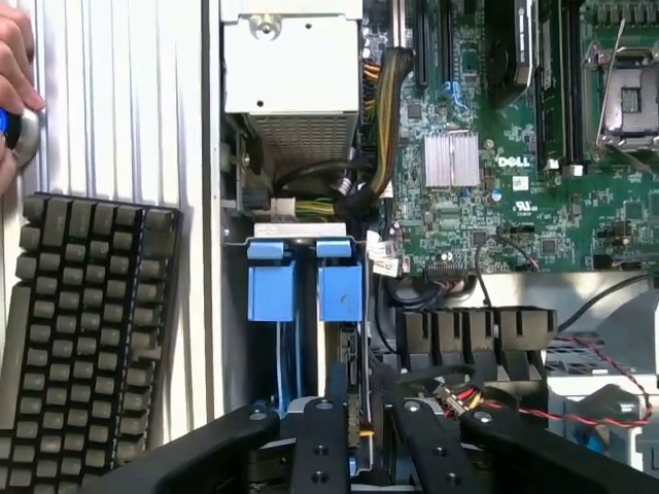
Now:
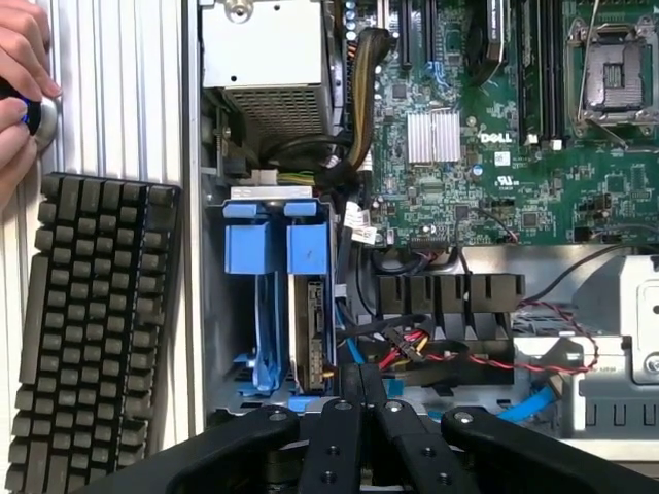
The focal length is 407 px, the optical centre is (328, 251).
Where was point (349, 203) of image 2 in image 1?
[369, 232]
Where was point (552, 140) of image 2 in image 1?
[572, 165]
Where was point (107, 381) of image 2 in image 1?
[97, 424]
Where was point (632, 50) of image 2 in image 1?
[650, 75]
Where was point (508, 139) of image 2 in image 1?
[526, 163]
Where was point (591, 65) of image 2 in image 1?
[609, 89]
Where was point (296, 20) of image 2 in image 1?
[330, 39]
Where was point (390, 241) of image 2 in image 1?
[406, 269]
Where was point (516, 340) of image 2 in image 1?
[549, 380]
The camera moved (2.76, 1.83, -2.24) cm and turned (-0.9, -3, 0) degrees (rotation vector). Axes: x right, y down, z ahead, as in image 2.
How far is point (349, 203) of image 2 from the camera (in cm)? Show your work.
In image 1: (369, 232)
Lens distortion: small
Without the rotation = (369, 232) rotated by (0.9, 3, 0) degrees = (391, 225)
Shift in x = 391 - 349 = 42 px
Pixels from centre = 391 - 328 = 63 px
Depth = (focal length * move right - pixels from centre * move ahead) / shift = (407 * 2.76 - 63 * (-2.24)) / 42 = (1123.32 - (-141.12)) / 42 = 1264.44 / 42 = 30.1 cm
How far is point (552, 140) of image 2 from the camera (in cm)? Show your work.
In image 1: (572, 165)
Lens distortion: small
Without the rotation = (572, 165) rotated by (0.9, 3, 0) degrees = (603, 155)
Shift in x = 603 - 552 = 51 px
Pixels from centre = 603 - 328 = 275 px
Depth = (focal length * move right - pixels from centre * move ahead) / shift = (407 * 2.76 - 275 * (-2.24)) / 51 = (1123.32 - (-616)) / 51 = 1739.32 / 51 = 34.1 cm
